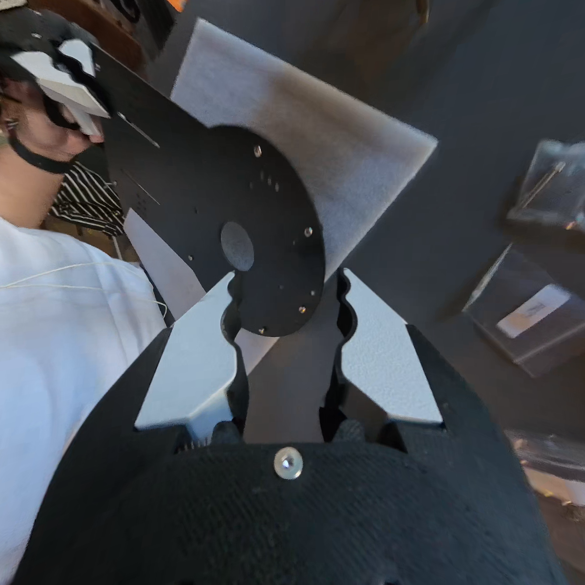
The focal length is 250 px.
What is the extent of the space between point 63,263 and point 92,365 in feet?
0.428

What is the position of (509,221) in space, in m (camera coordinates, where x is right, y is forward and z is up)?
(0.118, 0.133, 0.038)

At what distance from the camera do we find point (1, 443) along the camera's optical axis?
0.183 meters

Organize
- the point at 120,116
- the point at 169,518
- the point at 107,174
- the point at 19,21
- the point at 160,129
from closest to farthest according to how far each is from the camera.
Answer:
the point at 169,518 → the point at 160,129 → the point at 120,116 → the point at 19,21 → the point at 107,174

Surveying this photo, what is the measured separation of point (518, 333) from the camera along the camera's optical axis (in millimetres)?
130

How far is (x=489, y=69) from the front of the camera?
0.137m

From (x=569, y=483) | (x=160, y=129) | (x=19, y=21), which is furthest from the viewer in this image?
(x=19, y=21)

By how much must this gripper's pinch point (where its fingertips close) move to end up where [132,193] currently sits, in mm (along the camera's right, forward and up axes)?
(-170, 110, 93)

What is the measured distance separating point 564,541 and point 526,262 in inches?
5.44

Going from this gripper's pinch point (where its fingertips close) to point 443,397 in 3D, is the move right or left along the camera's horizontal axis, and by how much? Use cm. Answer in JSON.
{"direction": "right", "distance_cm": 4.3}

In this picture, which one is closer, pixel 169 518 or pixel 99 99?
pixel 169 518

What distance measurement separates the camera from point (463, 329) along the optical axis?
14.4 centimetres

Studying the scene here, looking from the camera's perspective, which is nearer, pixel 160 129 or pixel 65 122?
pixel 160 129

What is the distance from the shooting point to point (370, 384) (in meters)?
0.070

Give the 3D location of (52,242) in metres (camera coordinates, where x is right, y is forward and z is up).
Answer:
(-0.291, 0.297, 0.061)

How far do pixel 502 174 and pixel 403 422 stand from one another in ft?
0.491

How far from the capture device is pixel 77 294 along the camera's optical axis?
271 mm

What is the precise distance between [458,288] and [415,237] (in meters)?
0.040

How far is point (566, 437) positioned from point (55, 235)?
501 mm

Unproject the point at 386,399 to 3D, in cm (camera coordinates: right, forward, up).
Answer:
(2.5, 6.6, -2.9)

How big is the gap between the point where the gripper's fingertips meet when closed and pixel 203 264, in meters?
0.115

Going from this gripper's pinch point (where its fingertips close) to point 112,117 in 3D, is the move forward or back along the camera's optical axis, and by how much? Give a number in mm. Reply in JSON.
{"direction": "forward", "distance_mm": 74}

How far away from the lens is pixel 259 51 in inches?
8.93

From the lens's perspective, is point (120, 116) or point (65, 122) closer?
point (120, 116)

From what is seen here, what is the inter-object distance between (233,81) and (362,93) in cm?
14.6

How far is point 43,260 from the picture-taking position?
0.894 ft

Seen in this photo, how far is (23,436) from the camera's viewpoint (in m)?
0.192
